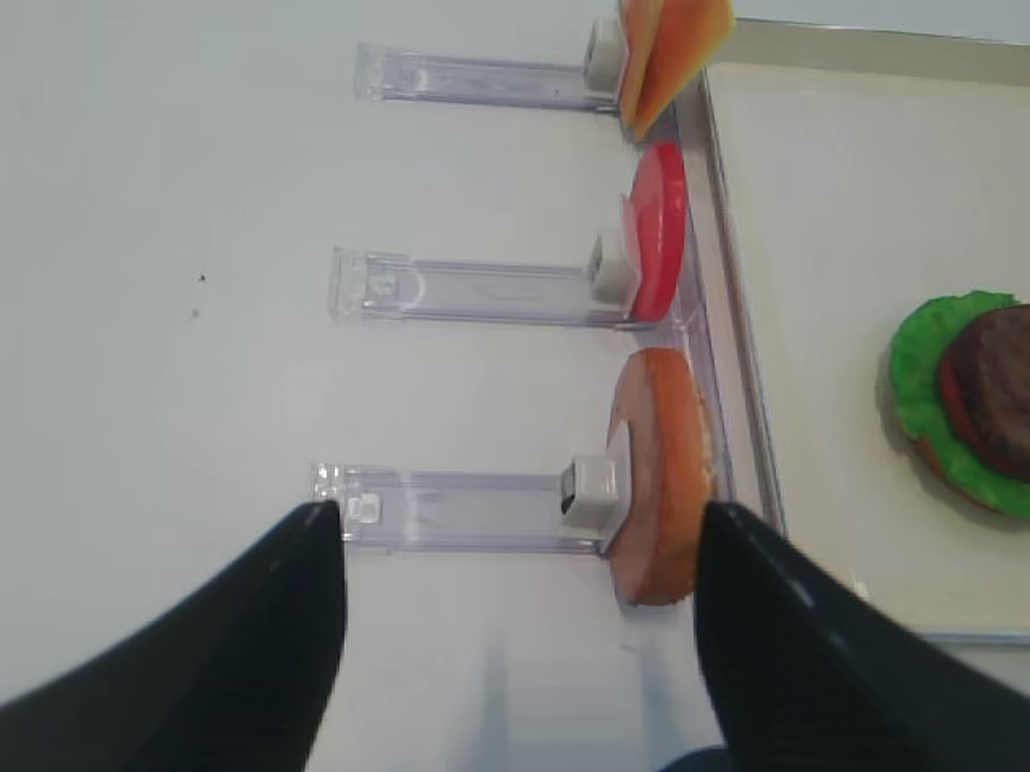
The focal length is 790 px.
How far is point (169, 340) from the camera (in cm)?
36.5
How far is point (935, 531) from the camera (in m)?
0.356
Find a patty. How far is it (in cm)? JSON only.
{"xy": [985, 365], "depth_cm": 35.0}
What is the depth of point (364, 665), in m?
0.304
